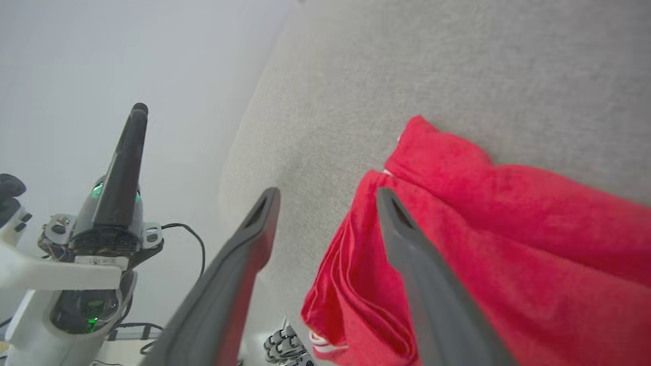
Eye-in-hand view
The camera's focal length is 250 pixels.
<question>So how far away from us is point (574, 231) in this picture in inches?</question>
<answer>about 4.4 inches</answer>
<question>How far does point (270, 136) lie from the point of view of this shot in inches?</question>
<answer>about 14.6 inches</answer>
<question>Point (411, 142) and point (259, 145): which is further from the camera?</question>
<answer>point (259, 145)</answer>
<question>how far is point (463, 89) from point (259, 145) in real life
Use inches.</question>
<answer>about 11.5 inches</answer>
